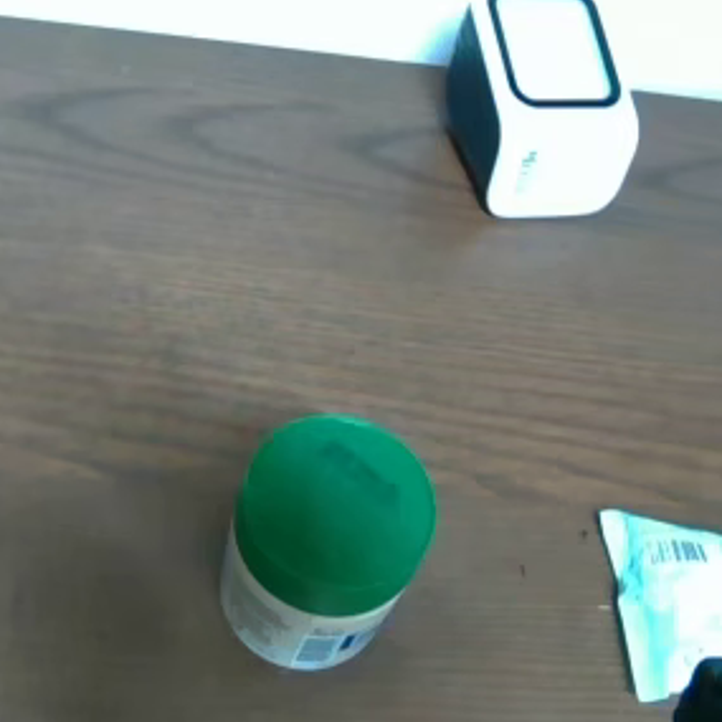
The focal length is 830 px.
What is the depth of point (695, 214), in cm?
52.9
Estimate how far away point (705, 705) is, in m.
0.090
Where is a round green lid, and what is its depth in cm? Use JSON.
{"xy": [338, 497], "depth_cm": 27.1}
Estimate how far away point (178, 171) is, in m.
0.480
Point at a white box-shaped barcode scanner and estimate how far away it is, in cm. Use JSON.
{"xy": [540, 105], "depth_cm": 45.8}
